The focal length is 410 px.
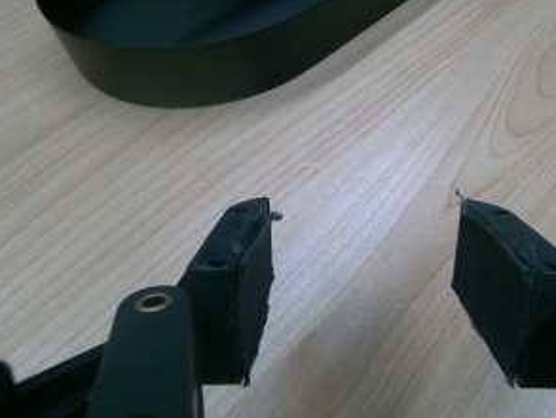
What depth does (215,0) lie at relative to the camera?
0.780 ft

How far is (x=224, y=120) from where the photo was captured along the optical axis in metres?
0.18

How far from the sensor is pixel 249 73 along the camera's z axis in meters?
0.18

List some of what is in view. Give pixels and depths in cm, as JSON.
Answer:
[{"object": "tray", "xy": [196, 65], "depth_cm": 17.3}]

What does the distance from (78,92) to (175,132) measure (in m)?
0.06

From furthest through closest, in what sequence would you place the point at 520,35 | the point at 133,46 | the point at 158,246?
the point at 520,35 > the point at 133,46 > the point at 158,246

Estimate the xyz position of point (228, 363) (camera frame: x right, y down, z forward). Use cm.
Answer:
(-0.9, 2.8, 7.7)

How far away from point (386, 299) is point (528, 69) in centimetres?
13.4

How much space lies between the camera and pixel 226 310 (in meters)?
0.07

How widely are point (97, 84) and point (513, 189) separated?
188 millimetres

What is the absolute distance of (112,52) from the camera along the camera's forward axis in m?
0.18

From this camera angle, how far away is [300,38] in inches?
7.12

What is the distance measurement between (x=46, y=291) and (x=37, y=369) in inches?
1.02

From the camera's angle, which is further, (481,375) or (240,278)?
(481,375)

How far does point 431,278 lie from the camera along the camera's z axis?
0.13 m

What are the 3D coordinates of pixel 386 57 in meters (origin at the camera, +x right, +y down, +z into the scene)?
(0.053, -0.073, 0.194)

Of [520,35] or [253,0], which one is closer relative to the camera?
[520,35]

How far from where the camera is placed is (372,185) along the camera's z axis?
0.15m
